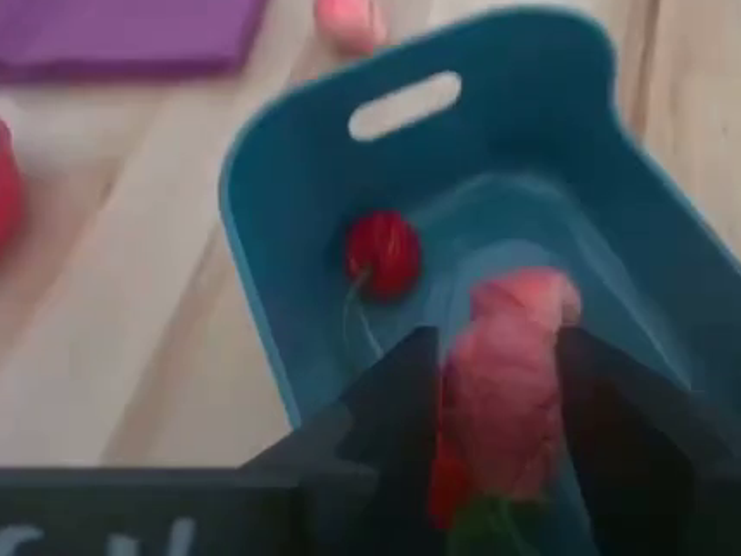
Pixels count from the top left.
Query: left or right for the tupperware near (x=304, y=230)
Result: Left
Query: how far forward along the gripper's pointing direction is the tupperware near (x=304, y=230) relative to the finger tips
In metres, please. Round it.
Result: Around 0.05 metres
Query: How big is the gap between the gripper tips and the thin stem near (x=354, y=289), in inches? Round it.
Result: Around 3 inches
